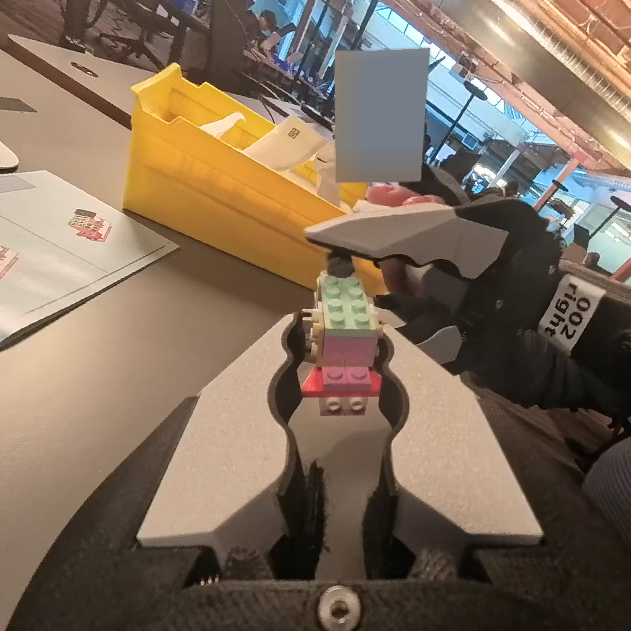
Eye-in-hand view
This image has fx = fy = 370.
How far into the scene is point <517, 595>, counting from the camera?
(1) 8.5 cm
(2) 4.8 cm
(2) 4.8 cm
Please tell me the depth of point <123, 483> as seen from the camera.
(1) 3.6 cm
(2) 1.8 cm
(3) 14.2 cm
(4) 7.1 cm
(4) 7.1 cm
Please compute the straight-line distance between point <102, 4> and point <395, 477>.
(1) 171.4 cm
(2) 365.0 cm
(2) 365.0 cm
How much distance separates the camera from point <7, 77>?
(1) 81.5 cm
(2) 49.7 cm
(2) 49.7 cm
